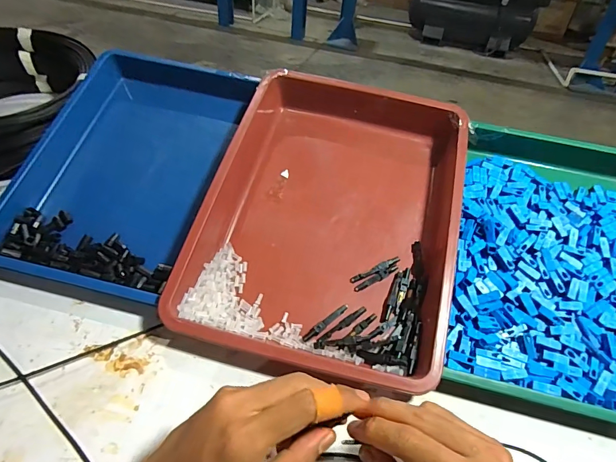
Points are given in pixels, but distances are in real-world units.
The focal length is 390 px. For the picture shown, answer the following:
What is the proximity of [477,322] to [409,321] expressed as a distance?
69 millimetres

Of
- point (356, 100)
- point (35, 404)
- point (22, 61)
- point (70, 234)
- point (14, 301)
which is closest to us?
point (35, 404)

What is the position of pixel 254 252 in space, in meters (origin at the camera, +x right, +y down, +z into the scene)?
(-0.060, 0.024, 0.447)

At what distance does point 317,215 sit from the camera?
1.534 ft

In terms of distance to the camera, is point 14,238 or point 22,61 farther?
point 22,61

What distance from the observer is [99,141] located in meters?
0.527

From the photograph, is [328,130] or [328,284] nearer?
[328,284]

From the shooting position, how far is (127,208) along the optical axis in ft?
1.540

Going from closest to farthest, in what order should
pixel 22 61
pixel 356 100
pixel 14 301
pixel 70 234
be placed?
pixel 14 301
pixel 70 234
pixel 356 100
pixel 22 61

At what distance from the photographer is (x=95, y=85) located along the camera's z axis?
537 millimetres

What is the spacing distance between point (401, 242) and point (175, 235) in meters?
0.264

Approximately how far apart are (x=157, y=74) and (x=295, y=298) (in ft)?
1.317

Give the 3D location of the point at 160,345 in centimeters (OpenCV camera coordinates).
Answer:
(-14.3, 11.2, 38.6)

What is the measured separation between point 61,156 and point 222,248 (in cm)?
24.5

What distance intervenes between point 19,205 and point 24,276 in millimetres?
87

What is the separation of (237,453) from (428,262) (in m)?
0.291

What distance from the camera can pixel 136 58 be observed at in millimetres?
568

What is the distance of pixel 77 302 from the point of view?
416mm

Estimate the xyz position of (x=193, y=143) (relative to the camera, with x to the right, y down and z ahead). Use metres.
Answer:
(-0.151, -0.117, 0.527)

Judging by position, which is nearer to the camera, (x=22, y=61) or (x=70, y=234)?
(x=70, y=234)

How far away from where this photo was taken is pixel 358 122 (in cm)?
52.8

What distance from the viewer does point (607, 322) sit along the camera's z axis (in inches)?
15.45

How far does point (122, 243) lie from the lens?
1.475 feet
